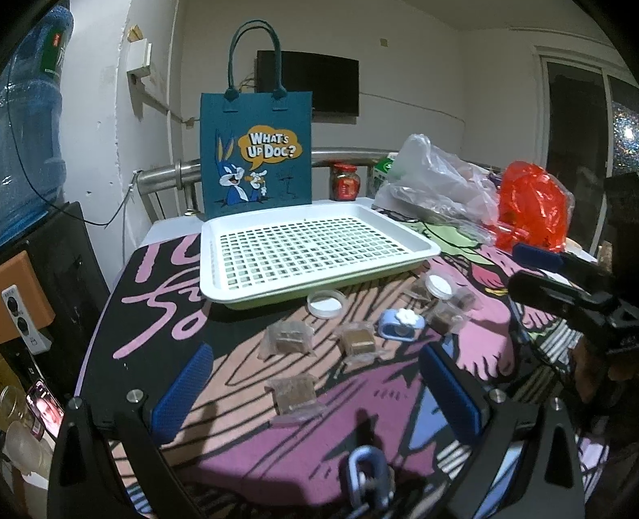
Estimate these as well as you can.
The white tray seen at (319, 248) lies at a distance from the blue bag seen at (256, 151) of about 305 mm.
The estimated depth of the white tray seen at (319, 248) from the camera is 373 mm.
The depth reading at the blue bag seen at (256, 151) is 516 mm.
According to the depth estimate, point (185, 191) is 562 mm from the camera.
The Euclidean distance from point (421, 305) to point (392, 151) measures 664 mm.
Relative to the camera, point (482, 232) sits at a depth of 440 mm.
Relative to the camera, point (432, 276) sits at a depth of 273 mm.
